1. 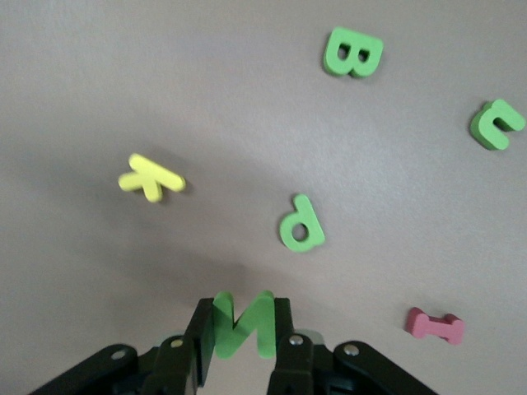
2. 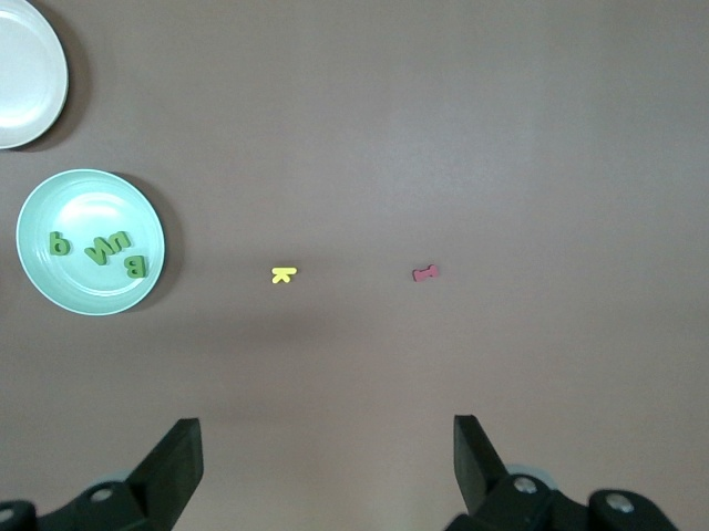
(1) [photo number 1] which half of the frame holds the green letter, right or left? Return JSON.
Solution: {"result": "right"}
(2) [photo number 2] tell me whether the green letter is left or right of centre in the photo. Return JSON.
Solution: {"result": "left"}
